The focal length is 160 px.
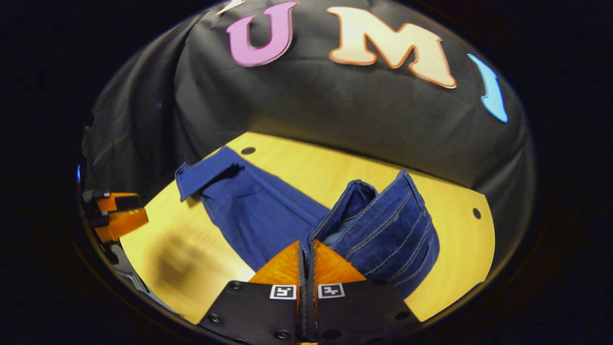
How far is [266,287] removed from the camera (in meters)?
0.059

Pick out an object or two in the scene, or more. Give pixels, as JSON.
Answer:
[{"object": "table", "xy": [450, 220]}]

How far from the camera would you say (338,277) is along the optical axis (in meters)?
0.077
